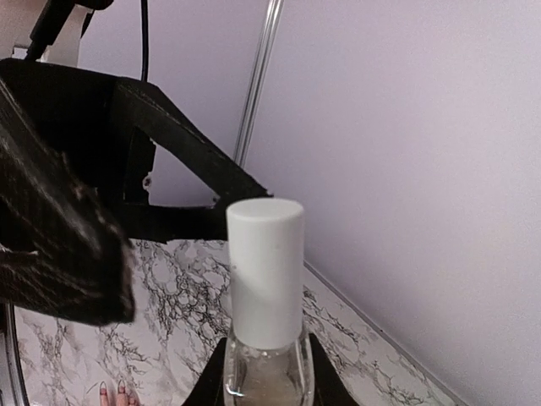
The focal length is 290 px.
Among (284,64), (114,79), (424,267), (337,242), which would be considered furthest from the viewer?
(284,64)

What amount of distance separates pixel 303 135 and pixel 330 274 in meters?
0.373

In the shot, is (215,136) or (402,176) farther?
(215,136)

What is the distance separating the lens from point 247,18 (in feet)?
2.346

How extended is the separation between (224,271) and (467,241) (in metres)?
0.543

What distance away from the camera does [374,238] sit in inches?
24.90

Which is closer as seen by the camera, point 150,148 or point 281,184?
point 150,148

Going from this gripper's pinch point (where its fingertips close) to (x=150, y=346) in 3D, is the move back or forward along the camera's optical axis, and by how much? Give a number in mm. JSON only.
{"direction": "forward", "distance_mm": 369}

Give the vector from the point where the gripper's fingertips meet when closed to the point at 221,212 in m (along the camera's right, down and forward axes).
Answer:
(-0.014, -0.048, -0.001)

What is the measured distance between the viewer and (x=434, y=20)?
43.3 centimetres

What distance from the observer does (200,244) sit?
0.749 metres

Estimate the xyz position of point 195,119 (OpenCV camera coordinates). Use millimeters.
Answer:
(-190, -229, 792)

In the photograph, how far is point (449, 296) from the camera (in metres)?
0.497

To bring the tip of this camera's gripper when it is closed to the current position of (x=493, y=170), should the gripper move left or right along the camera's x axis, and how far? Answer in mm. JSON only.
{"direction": "right", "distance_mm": 412}

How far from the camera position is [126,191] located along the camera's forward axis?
0.368 feet

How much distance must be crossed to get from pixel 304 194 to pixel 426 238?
0.345 m

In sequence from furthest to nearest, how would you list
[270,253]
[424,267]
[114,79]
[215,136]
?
[215,136] → [424,267] → [114,79] → [270,253]

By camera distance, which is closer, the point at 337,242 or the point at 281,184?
the point at 337,242

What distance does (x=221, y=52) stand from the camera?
2.386ft

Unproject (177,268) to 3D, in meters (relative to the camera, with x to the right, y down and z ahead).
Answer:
(-0.201, 0.160, 0.654)

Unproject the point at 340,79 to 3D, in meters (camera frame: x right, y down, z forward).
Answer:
(0.184, -0.285, 0.635)

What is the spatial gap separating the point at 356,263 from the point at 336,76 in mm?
454

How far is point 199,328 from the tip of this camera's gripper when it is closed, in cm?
49.3

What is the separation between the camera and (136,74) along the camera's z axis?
0.614 meters

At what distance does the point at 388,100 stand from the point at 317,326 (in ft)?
1.679

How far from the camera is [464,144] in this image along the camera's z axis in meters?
0.445

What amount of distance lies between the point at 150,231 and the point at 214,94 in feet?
2.480
